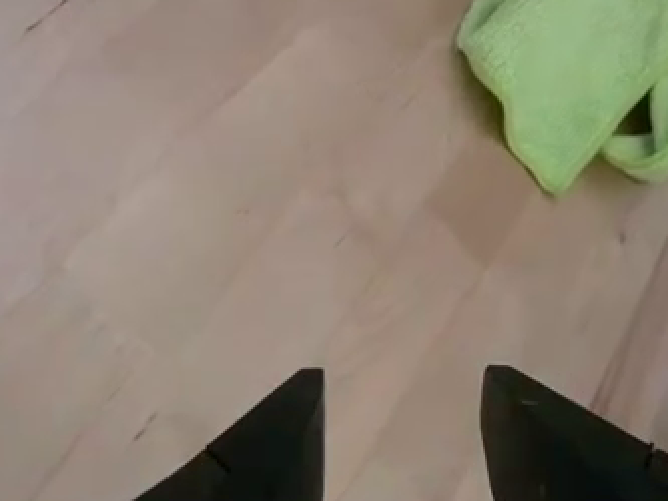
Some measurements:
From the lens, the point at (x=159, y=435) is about 23.1 centimetres away.
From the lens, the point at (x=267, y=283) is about 26.4 centimetres away.
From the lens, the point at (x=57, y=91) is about 24.0 centimetres away.
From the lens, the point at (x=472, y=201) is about 32.7 centimetres away.
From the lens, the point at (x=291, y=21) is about 29.7 centimetres away.
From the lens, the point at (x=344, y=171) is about 29.3 centimetres away.
